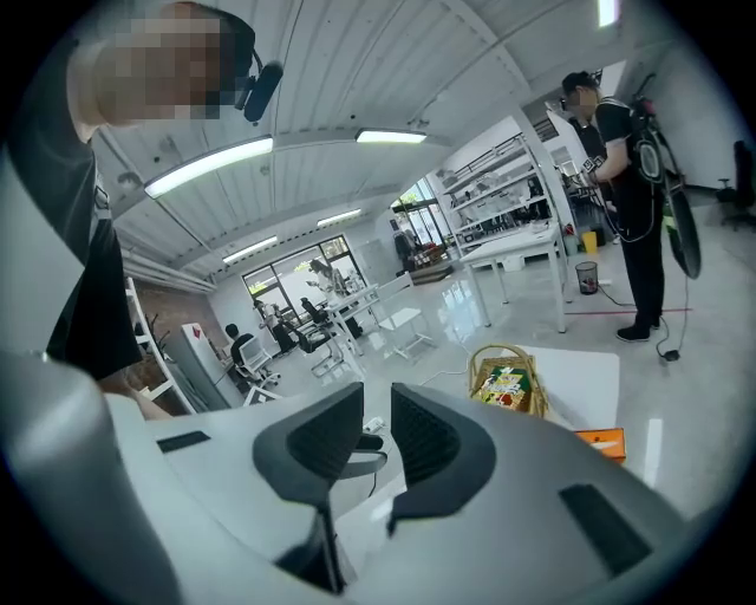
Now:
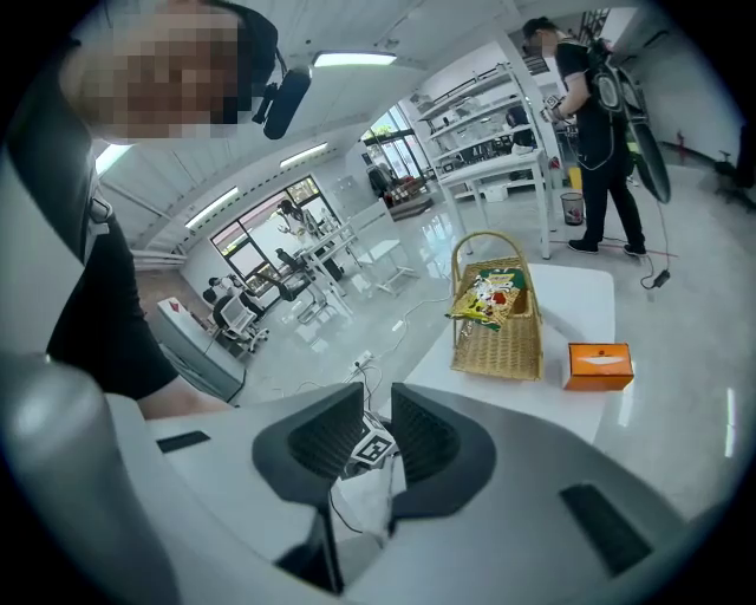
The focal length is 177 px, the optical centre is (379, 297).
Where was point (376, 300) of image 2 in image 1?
[392, 365]
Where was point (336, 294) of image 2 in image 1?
[352, 352]
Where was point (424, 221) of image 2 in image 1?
[444, 287]
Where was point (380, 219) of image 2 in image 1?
[404, 289]
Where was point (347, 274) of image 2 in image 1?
[366, 333]
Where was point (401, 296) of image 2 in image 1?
[417, 364]
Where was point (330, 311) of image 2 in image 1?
[344, 368]
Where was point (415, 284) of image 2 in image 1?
[432, 353]
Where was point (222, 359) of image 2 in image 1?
[229, 393]
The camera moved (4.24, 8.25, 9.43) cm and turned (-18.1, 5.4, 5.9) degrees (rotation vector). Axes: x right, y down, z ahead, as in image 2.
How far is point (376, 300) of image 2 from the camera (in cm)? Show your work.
Match in image 1: (392, 365)
Lens distortion: small
Corrected for the turn = (392, 365) rotated by (18.1, -5.4, -5.9) degrees = (379, 305)
Shift in y = 305 - 300 = 5 px, too small to triangulate
Depth by eye ≈ 190.5 cm
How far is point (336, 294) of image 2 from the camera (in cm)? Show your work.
Match in image 1: (352, 352)
Lens distortion: small
Corrected for the turn = (352, 352) rotated by (18.1, -5.4, -5.9) degrees = (339, 298)
Shift in y = 298 - 294 = 4 px, too small to triangulate
Depth by eye ≈ 264.1 cm
